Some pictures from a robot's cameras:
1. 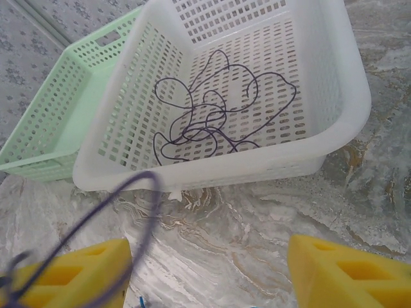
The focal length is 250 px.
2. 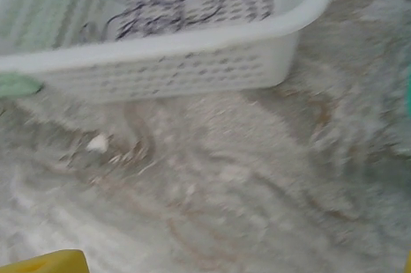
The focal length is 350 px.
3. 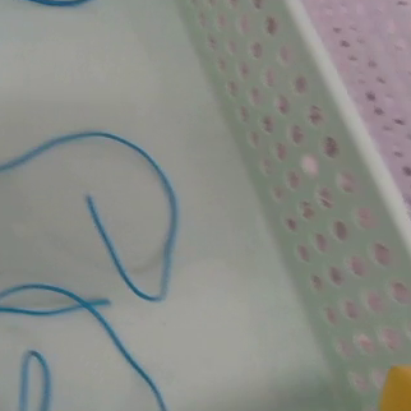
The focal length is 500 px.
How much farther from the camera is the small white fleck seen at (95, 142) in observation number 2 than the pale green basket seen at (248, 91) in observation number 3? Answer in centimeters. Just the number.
7.3
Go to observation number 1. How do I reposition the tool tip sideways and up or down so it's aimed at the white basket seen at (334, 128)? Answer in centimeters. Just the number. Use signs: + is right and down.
(+7.2, -2.5)
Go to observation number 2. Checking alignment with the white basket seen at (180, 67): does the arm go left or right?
left
